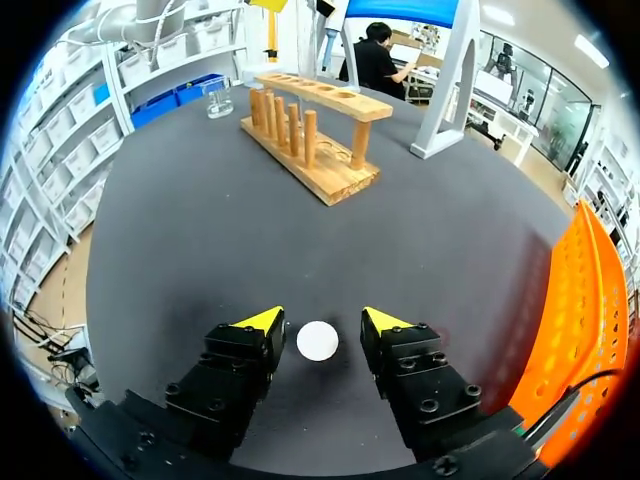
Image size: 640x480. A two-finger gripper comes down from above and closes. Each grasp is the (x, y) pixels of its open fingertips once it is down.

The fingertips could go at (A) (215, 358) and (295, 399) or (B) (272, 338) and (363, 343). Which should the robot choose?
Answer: B

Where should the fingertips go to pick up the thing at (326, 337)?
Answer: [[283, 349], [352, 339]]

